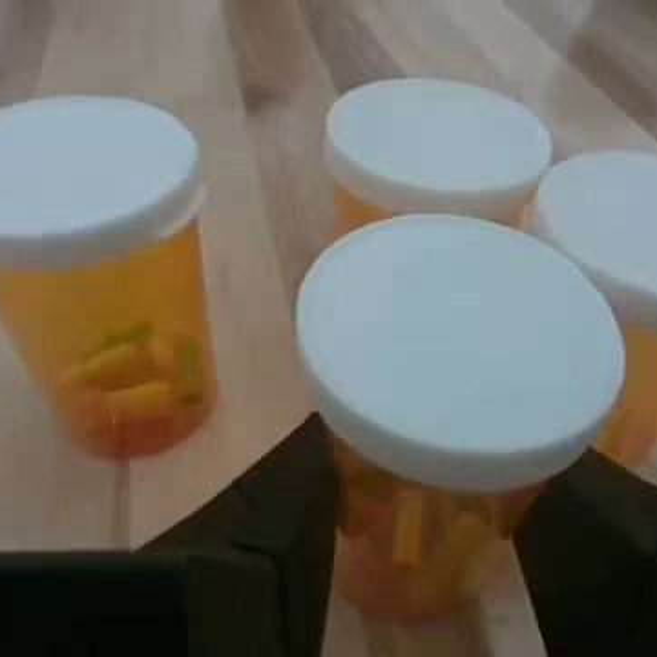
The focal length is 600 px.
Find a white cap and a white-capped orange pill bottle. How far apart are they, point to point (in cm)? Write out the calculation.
White cap: at (462, 344), depth ≈ 7.5 cm
White-capped orange pill bottle: at (61, 190), depth ≈ 9.4 cm
Gap in the image plane ≈ 6.5 cm
Depth gap = 9.4 - 7.5 = 1.9 cm
Distance = √(gap in the image plane² + depth gap²) = √(6.5² + 1.9²) = 6.8 cm
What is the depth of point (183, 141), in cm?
10.7
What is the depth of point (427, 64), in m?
0.301
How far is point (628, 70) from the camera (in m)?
0.314
